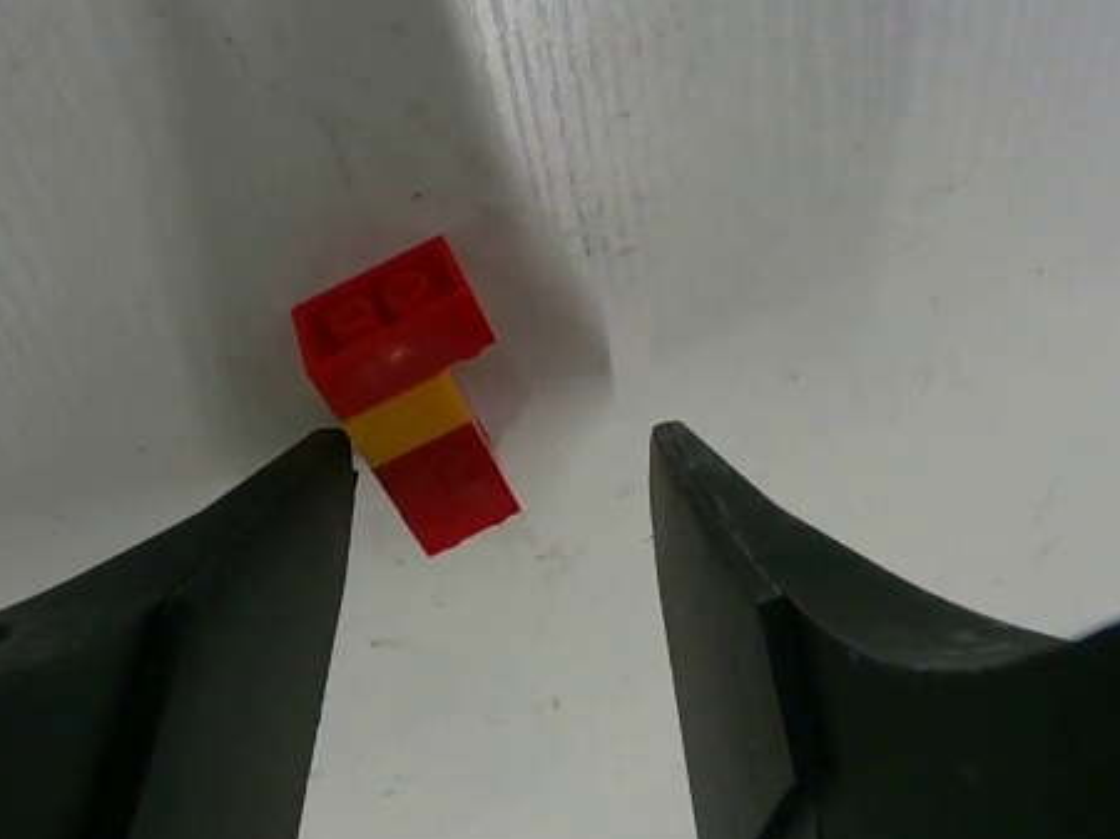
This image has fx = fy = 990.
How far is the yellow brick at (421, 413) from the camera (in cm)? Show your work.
True span ≈ 1.6 cm
Endpoints: (357, 446), (461, 393)
Span in the image = sqrt((461 - 357)^2 + (446 - 393)^2) = 117 px
Depth = focal length * true span / span in the image = 990 * 1.6 / 117 = 13.5 cm
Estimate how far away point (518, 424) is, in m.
0.16
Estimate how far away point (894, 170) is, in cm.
15.8
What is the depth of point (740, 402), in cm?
17.6
